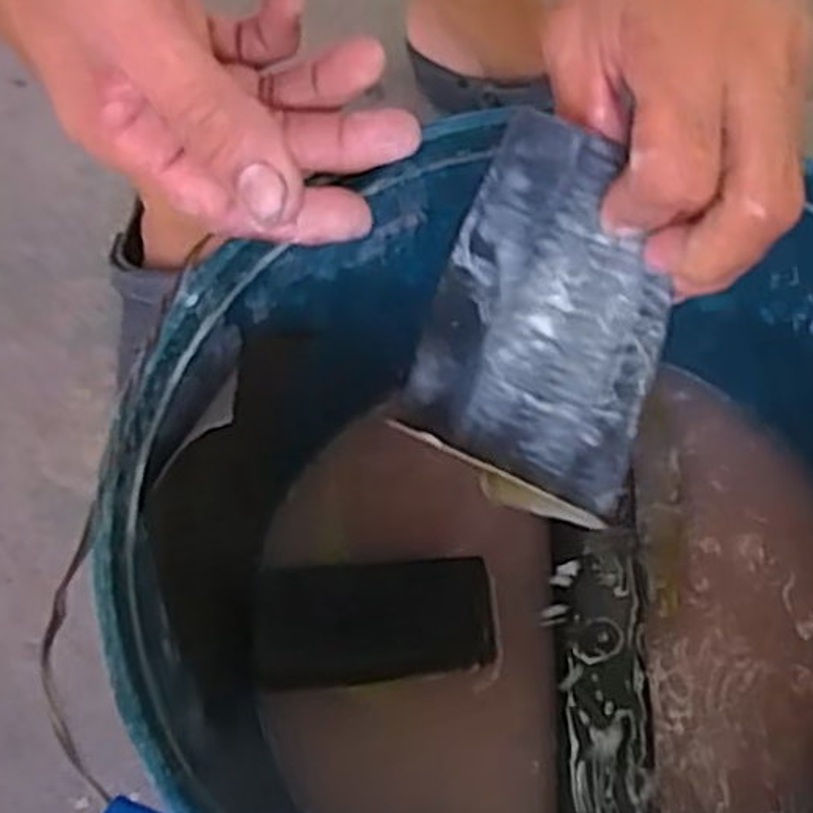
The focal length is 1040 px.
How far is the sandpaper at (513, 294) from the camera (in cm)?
32.2
